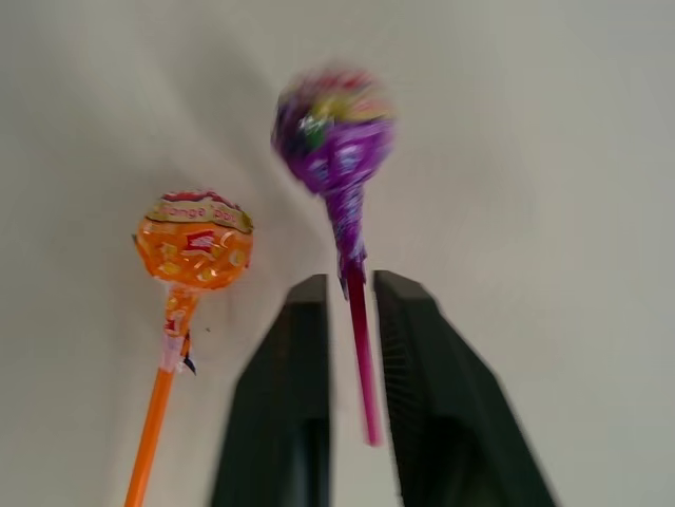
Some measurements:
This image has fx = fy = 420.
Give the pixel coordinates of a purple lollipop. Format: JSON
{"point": [333, 133]}
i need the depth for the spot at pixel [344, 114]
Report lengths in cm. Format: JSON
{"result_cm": 9.3}
